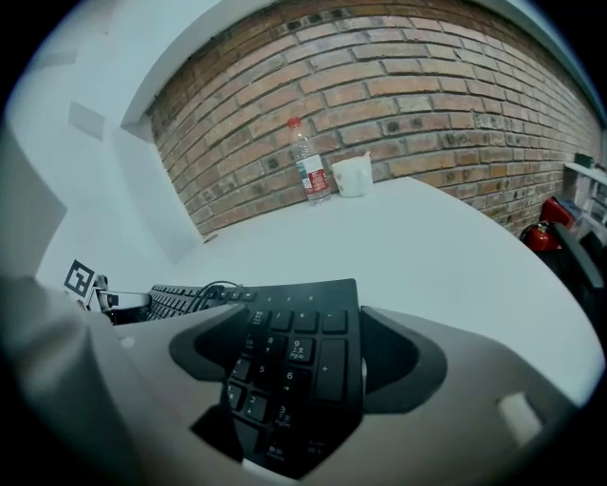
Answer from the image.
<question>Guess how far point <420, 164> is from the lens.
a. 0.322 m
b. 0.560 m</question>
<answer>a. 0.322 m</answer>
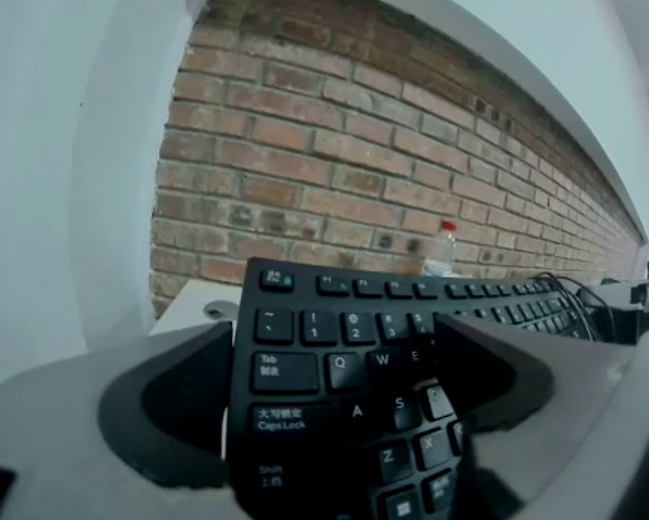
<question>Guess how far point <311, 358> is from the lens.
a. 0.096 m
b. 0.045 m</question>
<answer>a. 0.096 m</answer>
